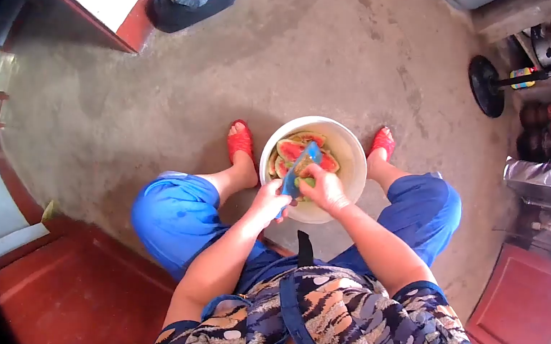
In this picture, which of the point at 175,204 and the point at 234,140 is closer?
the point at 175,204

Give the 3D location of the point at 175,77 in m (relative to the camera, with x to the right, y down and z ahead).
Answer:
(-0.411, -0.371, 0.763)

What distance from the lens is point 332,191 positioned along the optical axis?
1.410 feet

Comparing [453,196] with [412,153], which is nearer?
[453,196]

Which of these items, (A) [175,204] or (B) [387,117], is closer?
(A) [175,204]

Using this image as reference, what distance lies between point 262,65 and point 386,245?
70.9 centimetres

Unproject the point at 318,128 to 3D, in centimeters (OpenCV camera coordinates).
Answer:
(14.5, -14.7, 72.9)

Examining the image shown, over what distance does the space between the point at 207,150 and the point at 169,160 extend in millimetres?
167

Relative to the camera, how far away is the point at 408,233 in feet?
1.242

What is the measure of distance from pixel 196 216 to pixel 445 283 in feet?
4.920

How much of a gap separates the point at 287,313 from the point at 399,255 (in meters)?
0.220

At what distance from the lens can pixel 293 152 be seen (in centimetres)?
67.4

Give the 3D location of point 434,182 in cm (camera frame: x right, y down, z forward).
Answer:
(35.9, 2.5, 40.9)

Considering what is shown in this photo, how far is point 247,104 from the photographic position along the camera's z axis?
2.491 feet

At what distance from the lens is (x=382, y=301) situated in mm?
201

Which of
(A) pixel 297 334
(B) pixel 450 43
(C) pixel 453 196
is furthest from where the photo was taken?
(B) pixel 450 43

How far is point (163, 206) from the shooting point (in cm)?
36.7

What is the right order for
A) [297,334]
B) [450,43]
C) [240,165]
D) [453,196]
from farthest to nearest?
[450,43] → [240,165] → [453,196] → [297,334]

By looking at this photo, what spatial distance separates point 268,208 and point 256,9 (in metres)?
0.803

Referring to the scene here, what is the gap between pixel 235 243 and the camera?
383 mm

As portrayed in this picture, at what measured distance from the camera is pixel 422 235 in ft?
1.170

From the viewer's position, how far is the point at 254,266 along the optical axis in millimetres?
426

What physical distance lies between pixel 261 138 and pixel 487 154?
1.334m
